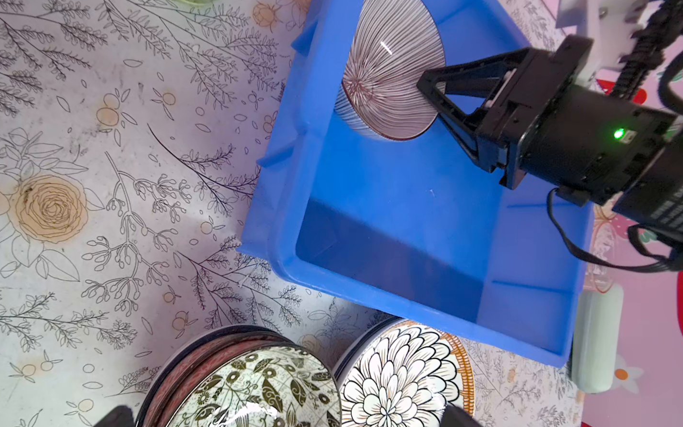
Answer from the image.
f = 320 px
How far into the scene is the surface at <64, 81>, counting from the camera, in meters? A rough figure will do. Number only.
0.18

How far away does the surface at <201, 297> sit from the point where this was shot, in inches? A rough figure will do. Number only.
9

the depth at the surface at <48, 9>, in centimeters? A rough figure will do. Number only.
18

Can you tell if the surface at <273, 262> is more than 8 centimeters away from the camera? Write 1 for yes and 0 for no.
1

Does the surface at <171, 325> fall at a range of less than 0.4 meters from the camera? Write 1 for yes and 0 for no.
1

